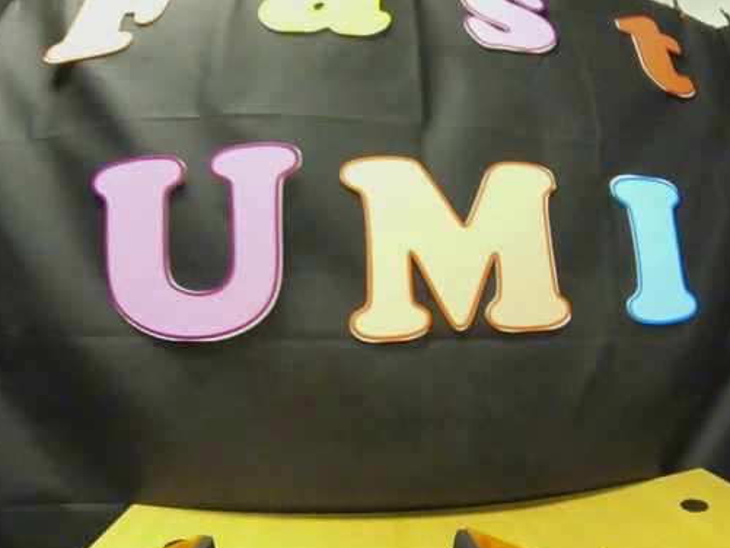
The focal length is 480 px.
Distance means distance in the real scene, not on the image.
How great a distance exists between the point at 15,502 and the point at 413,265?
0.842 metres

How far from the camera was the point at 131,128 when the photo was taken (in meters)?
0.625

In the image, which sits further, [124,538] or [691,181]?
[691,181]

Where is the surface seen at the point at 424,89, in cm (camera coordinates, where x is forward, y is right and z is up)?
(69.3, 9.7, 33.8)

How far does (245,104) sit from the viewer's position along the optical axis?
25.56 inches

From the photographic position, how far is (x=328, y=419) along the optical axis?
629mm

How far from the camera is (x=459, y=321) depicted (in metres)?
0.650

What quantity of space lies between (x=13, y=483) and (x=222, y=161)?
72.5 centimetres

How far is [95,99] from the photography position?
0.622 meters

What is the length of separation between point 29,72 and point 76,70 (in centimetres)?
11.8

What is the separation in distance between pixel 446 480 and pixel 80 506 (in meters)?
0.643

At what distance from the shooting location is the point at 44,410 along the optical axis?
0.593 metres

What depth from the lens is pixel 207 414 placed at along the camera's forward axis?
2.021 feet

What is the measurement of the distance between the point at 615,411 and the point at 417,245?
17.99 inches

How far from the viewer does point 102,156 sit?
0.618 meters

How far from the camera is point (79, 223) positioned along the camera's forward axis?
60.8 cm

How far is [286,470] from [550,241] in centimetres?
56.3

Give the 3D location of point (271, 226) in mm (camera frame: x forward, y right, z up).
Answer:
(634, -127, 76)

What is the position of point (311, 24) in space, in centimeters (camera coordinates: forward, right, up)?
(68.4, -8.1, 48.6)
